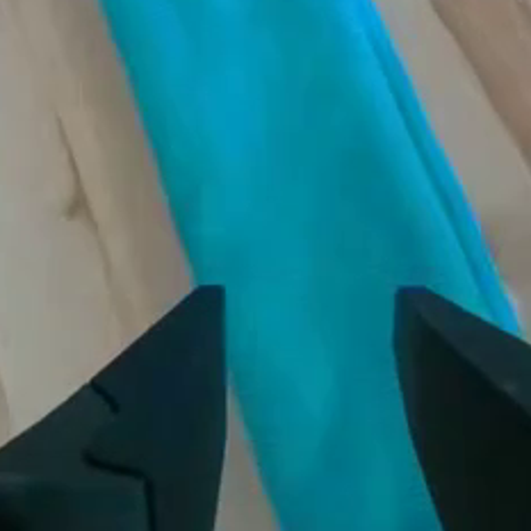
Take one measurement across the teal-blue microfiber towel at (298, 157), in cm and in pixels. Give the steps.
Physical span ≈ 7.8 cm
Edge pixels: (169, 203), (423, 115)
Span in pixels = √((423 - 169)² + (203 - 115)²) = 269 px
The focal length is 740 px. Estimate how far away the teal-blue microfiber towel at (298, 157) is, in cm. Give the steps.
Distance = focal length × physical span / span in pixels = 740 × 7.8 / 269 = 21.5 cm
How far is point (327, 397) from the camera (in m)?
0.195
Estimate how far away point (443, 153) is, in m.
0.208
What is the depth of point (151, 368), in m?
0.076
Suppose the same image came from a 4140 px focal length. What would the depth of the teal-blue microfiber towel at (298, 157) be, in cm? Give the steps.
Distance = focal length × physical span / span in pixels = 4140 × 7.8 / 269 = 120.0 cm
